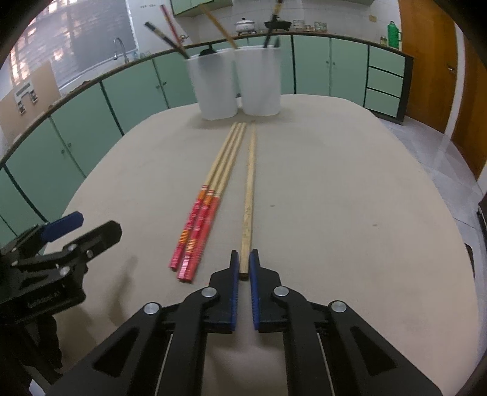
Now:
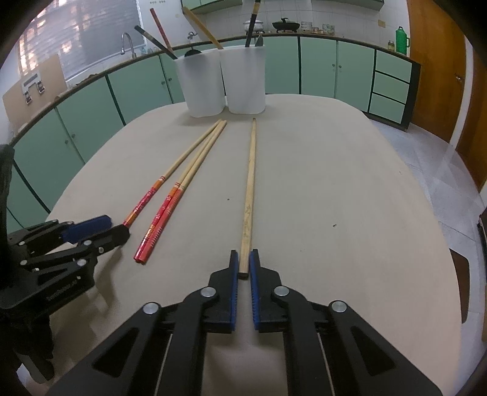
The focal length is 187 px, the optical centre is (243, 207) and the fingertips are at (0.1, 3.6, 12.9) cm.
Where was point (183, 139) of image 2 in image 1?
[202, 143]
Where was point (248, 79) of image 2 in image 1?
[265, 80]
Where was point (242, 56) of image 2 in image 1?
[259, 57]
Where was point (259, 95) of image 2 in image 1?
[275, 96]
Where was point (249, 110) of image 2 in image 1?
[265, 112]
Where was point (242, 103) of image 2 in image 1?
[257, 105]
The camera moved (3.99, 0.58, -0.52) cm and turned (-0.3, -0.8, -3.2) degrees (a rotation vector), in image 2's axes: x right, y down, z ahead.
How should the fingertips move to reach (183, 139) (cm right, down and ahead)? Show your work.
Match in image 1: (202, 143)
Lens distortion: too large to triangulate
Estimated depth ~ 25.6 cm
Right of the camera ~ -9.0 cm
Down from the camera ~ -10.0 cm
From the fingertips = (right, down, depth) - fingertips = (-9.0, -10.0, 25.6) - (0.1, 3.6, 12.9) = (-9.1, -13.6, 12.7) cm
Between the fingers? no
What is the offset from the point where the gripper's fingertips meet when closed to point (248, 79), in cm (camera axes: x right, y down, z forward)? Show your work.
Match in image 1: (265, 80)
Lens distortion: too large to triangulate
Estimated depth ~ 24.1 cm
Right of the camera ~ 0.8 cm
Down from the camera ~ -19.8 cm
From the fingertips = (right, down, depth) - fingertips = (0.8, -19.8, 24.1) - (0.1, 3.6, 12.9) = (0.7, -23.4, 11.2) cm
Between the fingers? no
